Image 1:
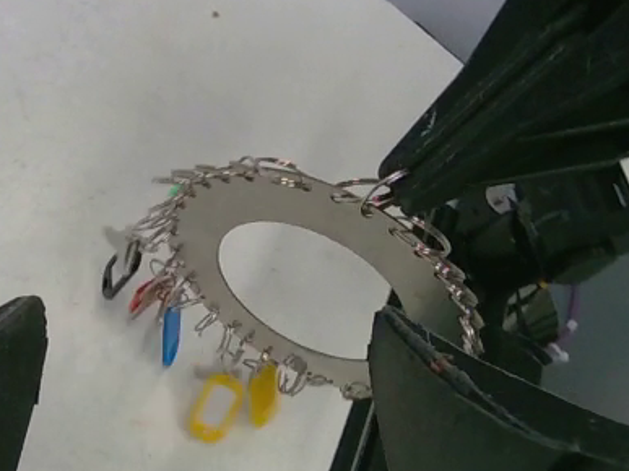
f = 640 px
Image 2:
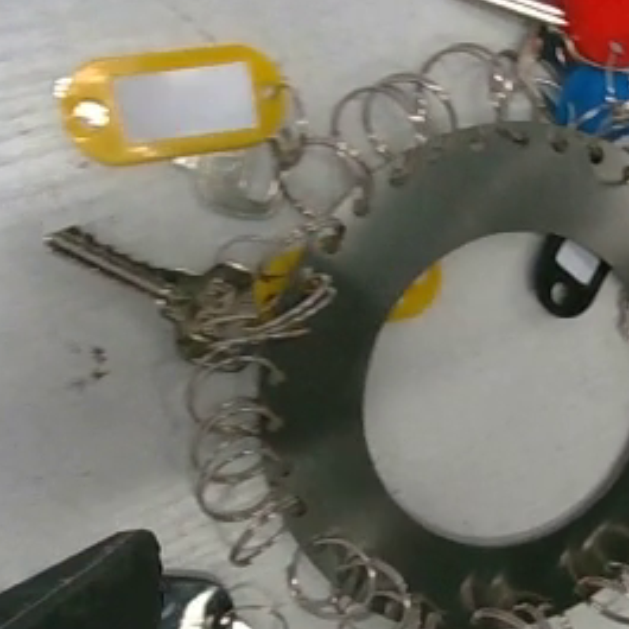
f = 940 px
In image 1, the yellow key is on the left.
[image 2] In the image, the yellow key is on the left.
